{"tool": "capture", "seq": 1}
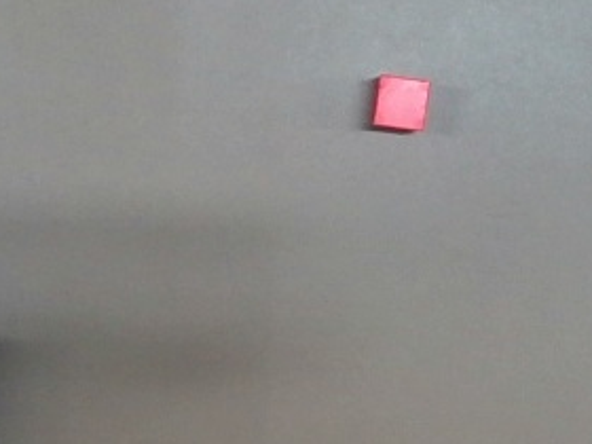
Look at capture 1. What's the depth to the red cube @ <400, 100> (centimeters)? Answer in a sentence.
It's about 56.4 cm away.
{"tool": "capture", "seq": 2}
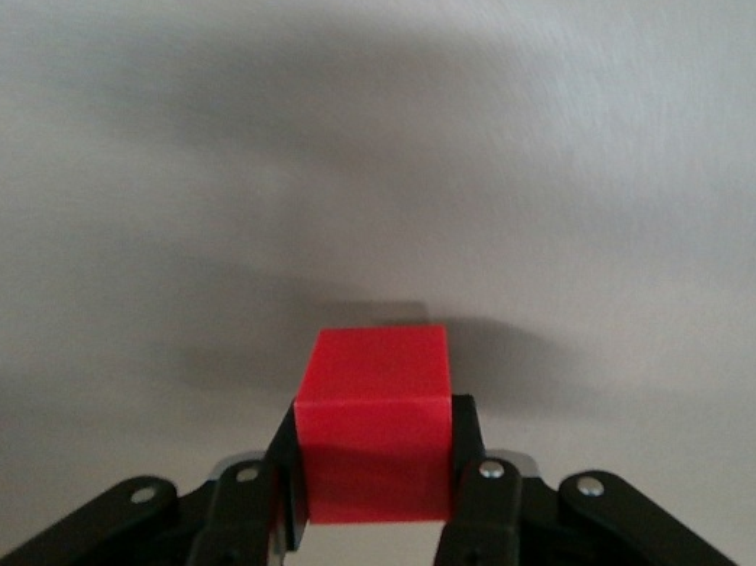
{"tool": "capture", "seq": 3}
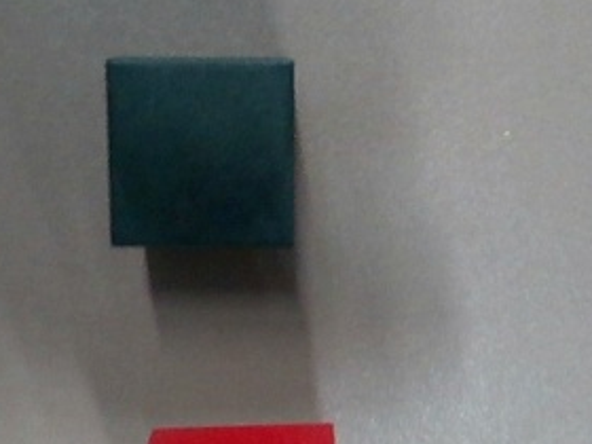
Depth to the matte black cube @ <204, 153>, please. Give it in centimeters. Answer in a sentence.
I'd say 15.0 cm.
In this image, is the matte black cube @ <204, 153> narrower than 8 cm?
Yes.
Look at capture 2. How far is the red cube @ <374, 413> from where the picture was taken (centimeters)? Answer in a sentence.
I'd say 12.1 cm.
